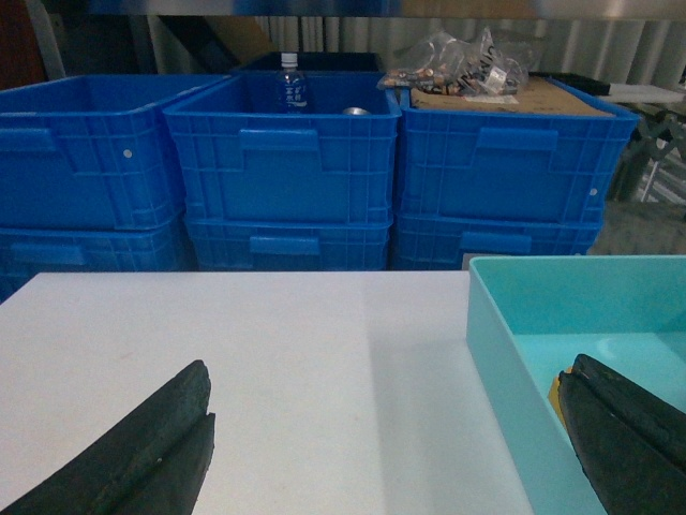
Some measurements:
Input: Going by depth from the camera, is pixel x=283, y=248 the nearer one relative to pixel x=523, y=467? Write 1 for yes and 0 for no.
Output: 0
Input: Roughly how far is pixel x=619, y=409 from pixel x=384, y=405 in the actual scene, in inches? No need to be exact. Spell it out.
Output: Thirteen inches.
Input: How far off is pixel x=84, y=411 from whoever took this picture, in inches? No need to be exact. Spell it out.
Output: Sixteen inches.
